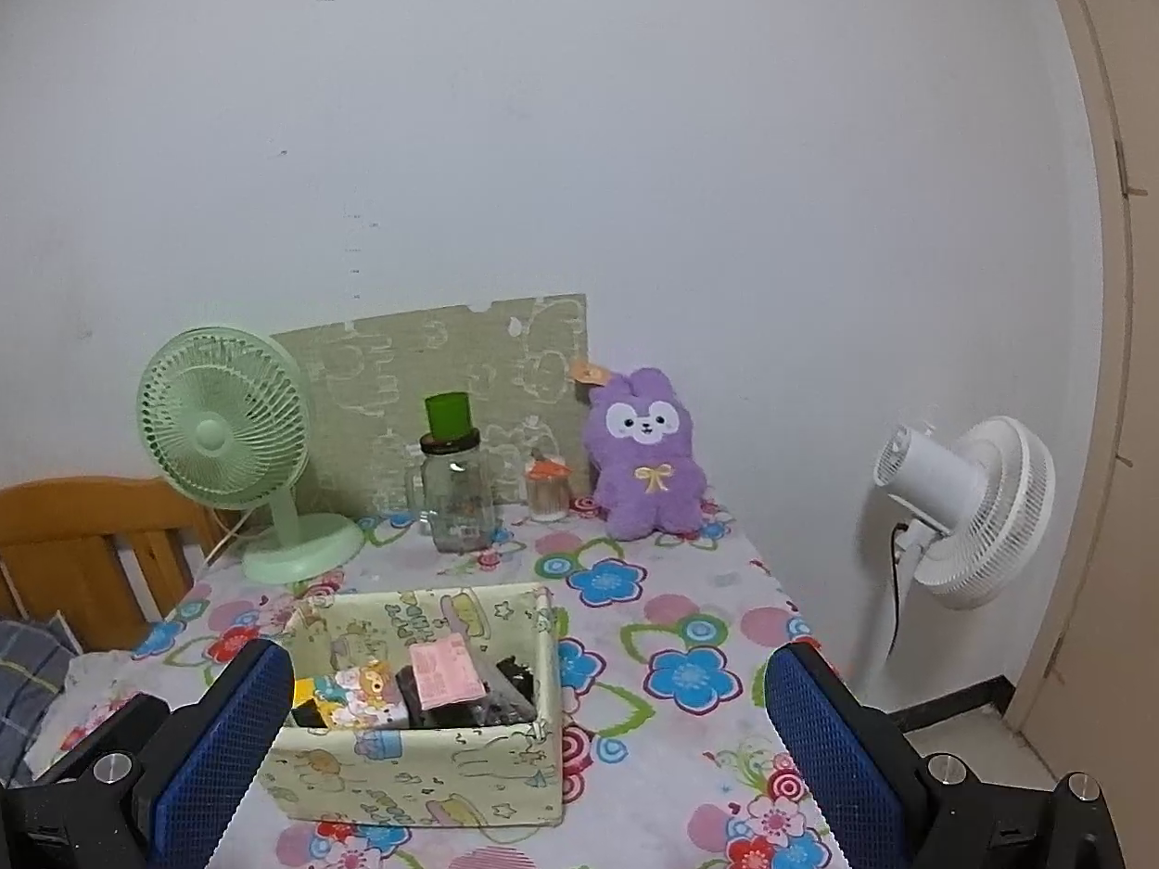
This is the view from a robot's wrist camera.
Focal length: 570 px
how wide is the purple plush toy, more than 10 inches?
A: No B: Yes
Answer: A
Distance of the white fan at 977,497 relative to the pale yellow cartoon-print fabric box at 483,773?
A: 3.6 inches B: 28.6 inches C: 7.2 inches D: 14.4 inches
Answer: B
